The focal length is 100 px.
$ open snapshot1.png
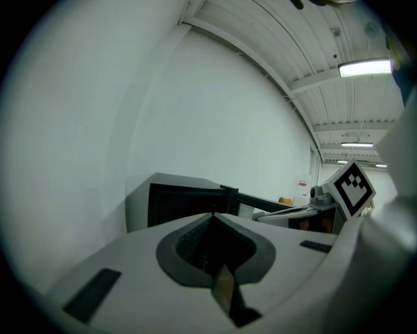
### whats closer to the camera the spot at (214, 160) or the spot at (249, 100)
the spot at (214, 160)

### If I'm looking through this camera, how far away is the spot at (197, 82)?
about 69 cm

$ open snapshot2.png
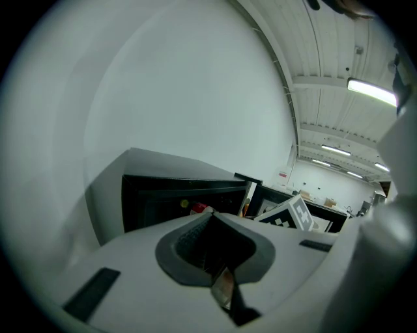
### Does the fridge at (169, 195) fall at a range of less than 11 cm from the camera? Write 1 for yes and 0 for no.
0

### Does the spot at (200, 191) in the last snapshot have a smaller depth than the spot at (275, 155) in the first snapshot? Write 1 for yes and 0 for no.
1

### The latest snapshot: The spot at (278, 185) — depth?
about 209 cm

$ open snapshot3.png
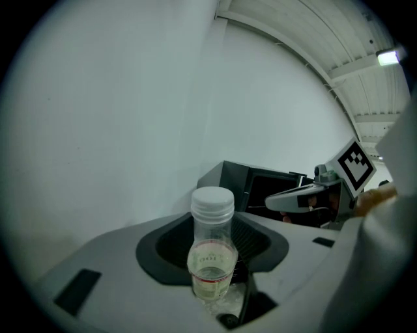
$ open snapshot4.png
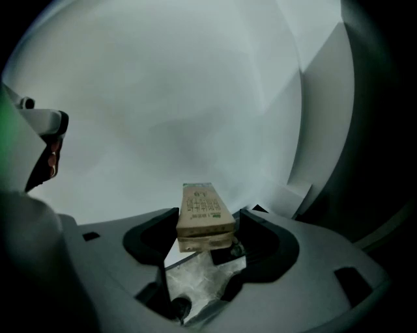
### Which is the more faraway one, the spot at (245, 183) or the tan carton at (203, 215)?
the spot at (245, 183)

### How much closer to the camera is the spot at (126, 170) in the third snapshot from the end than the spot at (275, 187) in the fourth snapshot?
35 cm

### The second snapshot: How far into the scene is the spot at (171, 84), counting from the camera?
about 36 cm

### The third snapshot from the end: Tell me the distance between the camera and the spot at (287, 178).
about 197 cm

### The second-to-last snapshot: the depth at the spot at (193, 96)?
about 58 cm

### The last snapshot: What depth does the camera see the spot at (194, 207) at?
about 9 cm

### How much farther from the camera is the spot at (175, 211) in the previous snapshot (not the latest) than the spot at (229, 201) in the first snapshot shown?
20 cm

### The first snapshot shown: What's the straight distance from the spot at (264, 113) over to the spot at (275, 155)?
about 60 cm

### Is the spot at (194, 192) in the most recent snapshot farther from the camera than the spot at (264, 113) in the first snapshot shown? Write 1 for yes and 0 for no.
0

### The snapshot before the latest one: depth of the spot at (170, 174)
about 57 cm

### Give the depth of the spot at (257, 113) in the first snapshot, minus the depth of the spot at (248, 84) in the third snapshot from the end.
36 cm

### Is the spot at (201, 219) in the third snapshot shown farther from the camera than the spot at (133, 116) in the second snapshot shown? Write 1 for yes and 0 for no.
0

